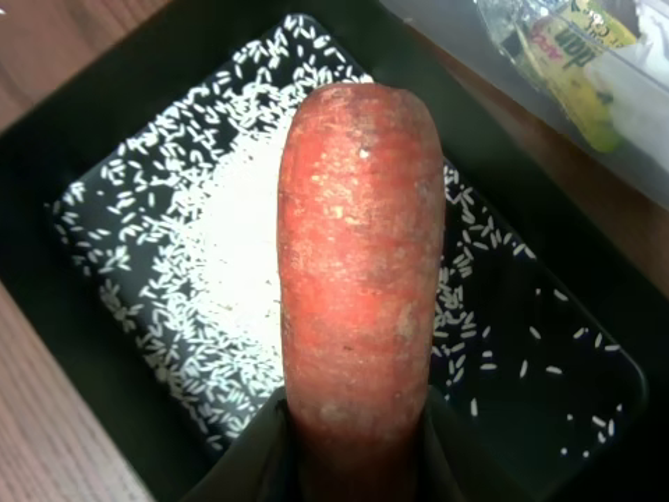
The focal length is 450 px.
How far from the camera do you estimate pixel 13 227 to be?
0.658ft

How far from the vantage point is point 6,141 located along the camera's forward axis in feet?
0.625

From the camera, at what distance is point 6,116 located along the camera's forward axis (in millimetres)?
236

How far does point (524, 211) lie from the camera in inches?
7.83

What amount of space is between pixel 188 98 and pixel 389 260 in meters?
0.196

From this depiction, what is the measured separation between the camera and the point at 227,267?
0.211m

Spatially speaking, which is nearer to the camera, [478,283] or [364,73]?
[478,283]

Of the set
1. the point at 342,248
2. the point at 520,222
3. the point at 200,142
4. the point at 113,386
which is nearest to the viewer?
the point at 342,248

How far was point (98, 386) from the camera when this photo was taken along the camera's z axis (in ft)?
0.570

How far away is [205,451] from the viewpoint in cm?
19.8

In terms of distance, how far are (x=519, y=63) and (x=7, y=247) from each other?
24.3 cm

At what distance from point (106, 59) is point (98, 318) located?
4.44 inches

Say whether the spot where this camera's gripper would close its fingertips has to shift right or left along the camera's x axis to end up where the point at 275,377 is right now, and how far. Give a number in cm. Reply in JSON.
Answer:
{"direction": "left", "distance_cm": 2.8}

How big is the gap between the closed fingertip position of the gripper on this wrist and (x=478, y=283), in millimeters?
125

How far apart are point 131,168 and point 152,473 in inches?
5.45

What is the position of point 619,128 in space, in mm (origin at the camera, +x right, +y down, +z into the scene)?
(129, -55, 200)

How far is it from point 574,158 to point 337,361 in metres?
0.191

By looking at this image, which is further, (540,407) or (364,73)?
(364,73)

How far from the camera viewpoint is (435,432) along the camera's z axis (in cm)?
7.2

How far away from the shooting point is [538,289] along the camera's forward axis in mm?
199

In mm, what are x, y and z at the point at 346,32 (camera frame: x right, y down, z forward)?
(6, -107, 221)

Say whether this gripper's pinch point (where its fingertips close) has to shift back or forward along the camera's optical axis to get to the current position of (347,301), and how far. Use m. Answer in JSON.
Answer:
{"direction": "back", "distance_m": 0.029}

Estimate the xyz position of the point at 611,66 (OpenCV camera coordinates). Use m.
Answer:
(0.132, -0.088, 0.209)

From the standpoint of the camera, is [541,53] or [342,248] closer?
[342,248]

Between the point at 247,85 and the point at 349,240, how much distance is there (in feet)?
0.608

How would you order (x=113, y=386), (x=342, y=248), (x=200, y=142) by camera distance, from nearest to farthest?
1. (x=342, y=248)
2. (x=113, y=386)
3. (x=200, y=142)

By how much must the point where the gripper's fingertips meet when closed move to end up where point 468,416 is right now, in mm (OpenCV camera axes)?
(56, 37, 97)
